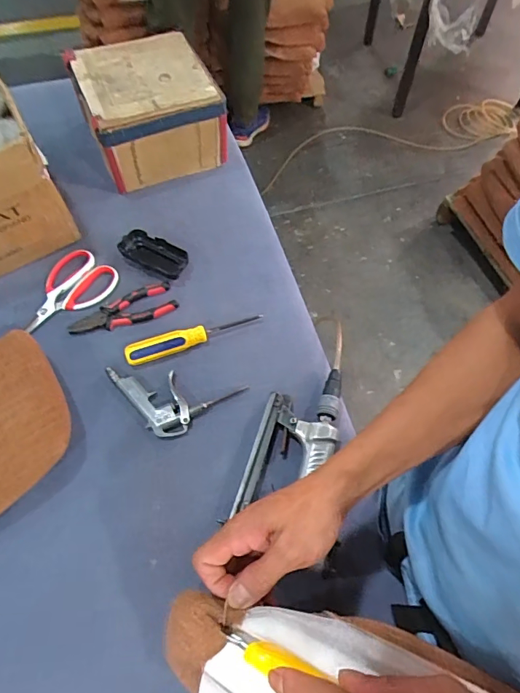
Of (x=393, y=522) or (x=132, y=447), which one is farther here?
(x=132, y=447)

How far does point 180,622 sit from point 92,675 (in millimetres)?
220

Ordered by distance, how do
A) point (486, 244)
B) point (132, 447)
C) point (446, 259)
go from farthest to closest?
point (446, 259), point (486, 244), point (132, 447)

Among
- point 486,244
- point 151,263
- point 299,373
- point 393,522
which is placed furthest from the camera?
point 486,244

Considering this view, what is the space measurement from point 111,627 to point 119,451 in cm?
19.2

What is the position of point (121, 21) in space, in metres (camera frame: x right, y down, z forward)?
(-0.507, -1.194, 1.616)

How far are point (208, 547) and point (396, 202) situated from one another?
5.664 ft

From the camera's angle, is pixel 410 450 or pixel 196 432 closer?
pixel 410 450

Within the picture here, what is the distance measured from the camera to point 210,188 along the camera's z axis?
79.0 cm

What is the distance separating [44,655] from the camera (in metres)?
0.466

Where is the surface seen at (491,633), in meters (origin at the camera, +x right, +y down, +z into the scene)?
(0.166, 0.205, 0.314)

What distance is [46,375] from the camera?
0.542 metres

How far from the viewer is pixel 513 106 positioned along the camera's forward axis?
6.437 feet

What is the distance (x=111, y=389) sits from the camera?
1.967 feet

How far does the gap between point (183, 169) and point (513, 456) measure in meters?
0.712

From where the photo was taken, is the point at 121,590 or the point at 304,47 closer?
the point at 121,590

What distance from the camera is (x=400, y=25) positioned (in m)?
2.020

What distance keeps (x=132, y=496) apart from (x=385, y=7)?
2.200 metres

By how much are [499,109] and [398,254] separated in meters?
0.927

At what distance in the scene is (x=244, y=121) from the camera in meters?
1.851

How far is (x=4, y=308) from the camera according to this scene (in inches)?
25.83

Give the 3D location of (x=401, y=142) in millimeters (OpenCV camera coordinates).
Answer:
(622, -897, 1932)

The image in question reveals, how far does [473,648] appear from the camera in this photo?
1.091 feet
